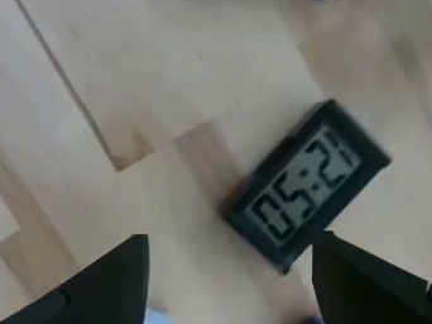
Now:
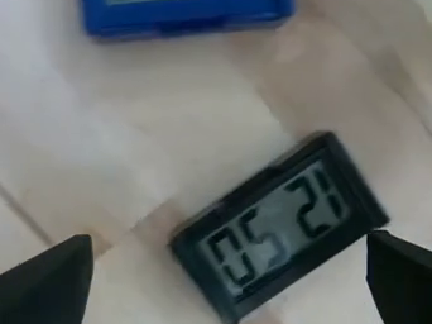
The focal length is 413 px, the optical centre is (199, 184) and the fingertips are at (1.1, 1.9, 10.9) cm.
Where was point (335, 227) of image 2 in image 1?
[349, 174]
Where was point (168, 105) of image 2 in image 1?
[226, 42]
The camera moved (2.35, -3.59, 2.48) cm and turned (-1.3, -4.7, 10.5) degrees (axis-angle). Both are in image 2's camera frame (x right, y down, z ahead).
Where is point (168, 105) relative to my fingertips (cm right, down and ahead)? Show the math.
Same point in image 1: (226, 42)
Lens distortion: small
Corrected for the turn = (226, 42) rotated by (1.3, 4.7, -10.5) degrees = (233, 25)
Disparity in y = 25 − 105 = -80 px
Pixels from centre = 25 − 184 = -159 px
Depth = (focal length × move down − pixels from centre × move ahead) / disparity = (413 × (-3.59) − (-159) × 2.48) / (-80) = (-1482.67 − (-394.32)) / (-80) = -1088.35 / (-80) = 13.6 cm
Right of the camera = (x − centre x) × depth / focal length = (168 − 199) × 13.6 / 413 = -1.0 cm
Down from the camera = (y − centre y) × depth / focal length = (105 − 184) × 13.6 / 413 = -2.6 cm
From the fingertips = (right, down, depth) − fingertips = (-1.0, -2.6, 13.6) − (1.1, 1.9, 10.9) = (-2.1, -4.5, 2.7) cm
Is that point where the fingertips would close? no
